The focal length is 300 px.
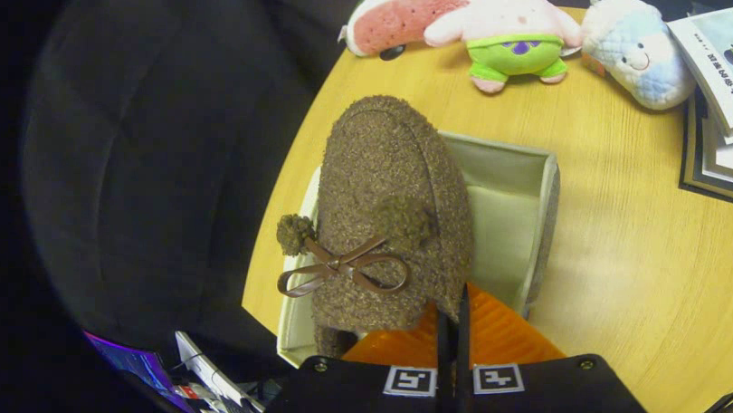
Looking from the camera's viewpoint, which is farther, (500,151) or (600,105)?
(600,105)

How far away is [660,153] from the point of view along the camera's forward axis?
0.219m

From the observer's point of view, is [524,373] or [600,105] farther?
[600,105]

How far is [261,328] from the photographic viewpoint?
996 mm

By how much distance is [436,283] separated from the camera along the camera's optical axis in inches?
4.53

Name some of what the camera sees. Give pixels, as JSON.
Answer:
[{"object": "open storage box", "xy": [537, 196]}]

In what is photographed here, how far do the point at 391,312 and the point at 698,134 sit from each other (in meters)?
0.370

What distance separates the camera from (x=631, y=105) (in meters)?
0.247

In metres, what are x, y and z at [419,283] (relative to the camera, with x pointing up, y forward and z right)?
(-0.036, 0.116, 0.020)

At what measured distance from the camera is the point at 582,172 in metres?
0.281

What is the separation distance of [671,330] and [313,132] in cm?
69.6

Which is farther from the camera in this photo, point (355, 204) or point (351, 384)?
point (355, 204)

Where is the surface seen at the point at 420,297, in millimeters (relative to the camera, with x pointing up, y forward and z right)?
(-42, 114, 19)

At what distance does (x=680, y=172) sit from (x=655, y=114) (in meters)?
0.098

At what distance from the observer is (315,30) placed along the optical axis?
794 mm

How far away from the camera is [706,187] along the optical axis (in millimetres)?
161

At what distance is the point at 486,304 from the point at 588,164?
0.287 meters

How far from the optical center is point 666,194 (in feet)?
0.688
